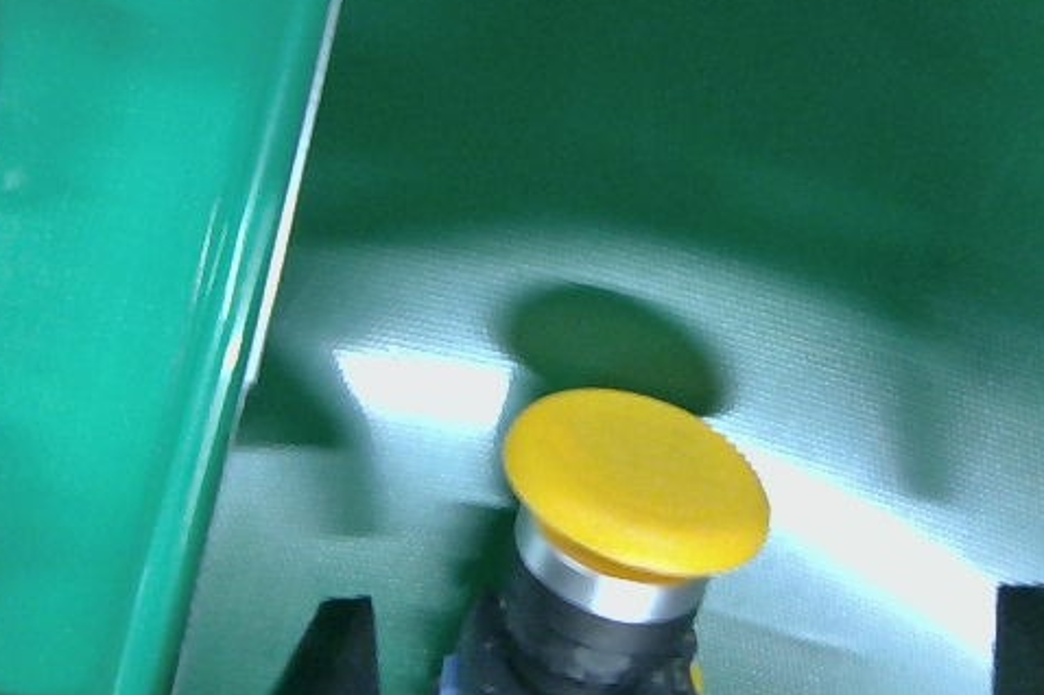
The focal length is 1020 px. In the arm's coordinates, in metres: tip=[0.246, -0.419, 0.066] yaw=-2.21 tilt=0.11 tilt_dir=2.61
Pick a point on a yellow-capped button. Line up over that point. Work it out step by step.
Yellow-capped button: at (638, 488)
Going straight down, the gripper lands at: (677, 613)
Offset right in the image: about -0.006 m
Offset up in the image: about 0.029 m
Image right, in the arm's axes = (cos(yaw), sin(yaw)) = (cos(-2.21), sin(-2.21)) = (-0.597, -0.803)
Image up, in the arm's axes = (-sin(yaw), cos(yaw)) = (0.803, -0.597)
Move = offset right * image right + offset up * image up = -0.006 * (-0.597, -0.803) + 0.029 * (0.803, -0.597) = (0.027, -0.012) m
Target = tip + move = (0.246, -0.419) + (0.027, -0.012) = (0.273, -0.431) m
Distance to move = sqrt(0.027^2 + (-0.012)^2) = 0.030 m
Lined up to begin with (within 0.02 m)? 0.030 >= 0.02, so no
